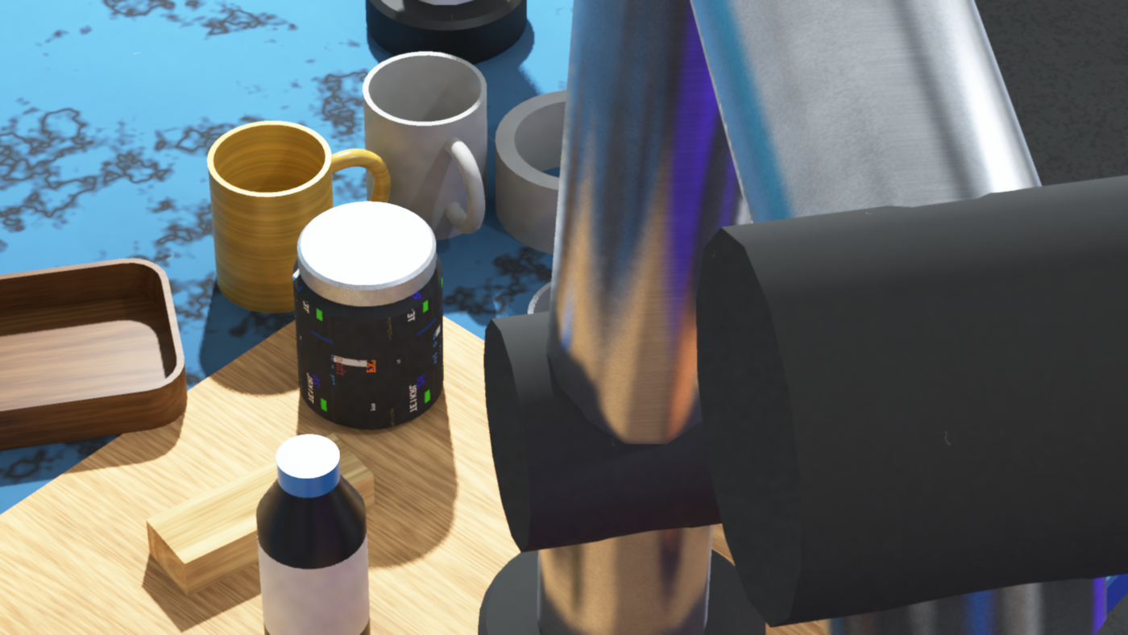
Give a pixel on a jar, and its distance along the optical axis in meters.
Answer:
(369, 316), 1.586 meters

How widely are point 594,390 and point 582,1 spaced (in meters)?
0.218

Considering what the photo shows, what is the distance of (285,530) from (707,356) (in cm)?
63.6

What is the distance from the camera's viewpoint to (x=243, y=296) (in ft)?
5.629

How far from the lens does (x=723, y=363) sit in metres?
0.830

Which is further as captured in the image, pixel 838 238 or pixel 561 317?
pixel 561 317

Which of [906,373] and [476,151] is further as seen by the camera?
[476,151]

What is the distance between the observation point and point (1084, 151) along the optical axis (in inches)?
130.93

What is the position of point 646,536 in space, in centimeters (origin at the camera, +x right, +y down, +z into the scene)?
(3.8, 10.0, 139.8)

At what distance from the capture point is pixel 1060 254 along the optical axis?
2.588 ft

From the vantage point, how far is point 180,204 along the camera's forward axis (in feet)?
5.879

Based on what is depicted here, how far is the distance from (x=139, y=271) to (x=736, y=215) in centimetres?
54.8

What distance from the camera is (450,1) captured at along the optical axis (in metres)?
1.888

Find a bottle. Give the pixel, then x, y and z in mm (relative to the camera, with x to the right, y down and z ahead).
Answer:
[313,545], at (-120, 109, 1453)

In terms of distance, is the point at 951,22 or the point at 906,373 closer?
the point at 906,373

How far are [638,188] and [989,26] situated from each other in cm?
234.2

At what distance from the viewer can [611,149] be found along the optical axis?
1211mm

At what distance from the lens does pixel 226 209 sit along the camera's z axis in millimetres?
1680

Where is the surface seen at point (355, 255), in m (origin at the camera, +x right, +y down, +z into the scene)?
(-0.109, -0.032, 1.594)
